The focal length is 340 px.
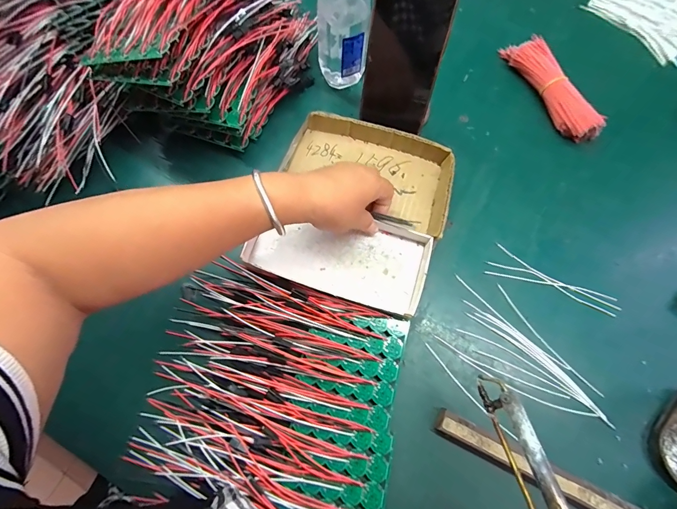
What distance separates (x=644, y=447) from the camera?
1.048ft

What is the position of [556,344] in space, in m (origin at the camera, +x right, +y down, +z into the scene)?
(0.227, 0.094, 0.357)

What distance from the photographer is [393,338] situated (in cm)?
34.6

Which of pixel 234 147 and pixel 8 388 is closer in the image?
pixel 8 388

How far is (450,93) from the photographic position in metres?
0.458

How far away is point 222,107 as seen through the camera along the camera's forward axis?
379 millimetres

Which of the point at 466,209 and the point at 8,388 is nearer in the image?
the point at 8,388

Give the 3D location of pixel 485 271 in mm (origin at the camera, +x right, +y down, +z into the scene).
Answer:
(163, 18, 377)

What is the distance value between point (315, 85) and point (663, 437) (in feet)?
1.766

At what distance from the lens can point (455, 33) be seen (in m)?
0.489

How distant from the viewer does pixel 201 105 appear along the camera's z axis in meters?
0.359

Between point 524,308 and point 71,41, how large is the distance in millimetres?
555

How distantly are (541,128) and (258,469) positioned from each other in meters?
0.501

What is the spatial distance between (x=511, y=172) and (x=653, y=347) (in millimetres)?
238

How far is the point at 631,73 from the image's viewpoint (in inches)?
18.35

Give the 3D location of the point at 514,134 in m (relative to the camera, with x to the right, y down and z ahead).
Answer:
(0.225, -0.153, 0.437)

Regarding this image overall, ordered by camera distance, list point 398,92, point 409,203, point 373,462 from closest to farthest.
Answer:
point 373,462 → point 409,203 → point 398,92

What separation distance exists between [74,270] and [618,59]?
0.675 m

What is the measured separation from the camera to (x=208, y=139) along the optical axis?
0.412 m

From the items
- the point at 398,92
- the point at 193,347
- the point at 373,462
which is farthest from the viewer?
the point at 398,92

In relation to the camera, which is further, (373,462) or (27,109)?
(27,109)

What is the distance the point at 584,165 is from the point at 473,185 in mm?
147

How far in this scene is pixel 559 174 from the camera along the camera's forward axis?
422 mm
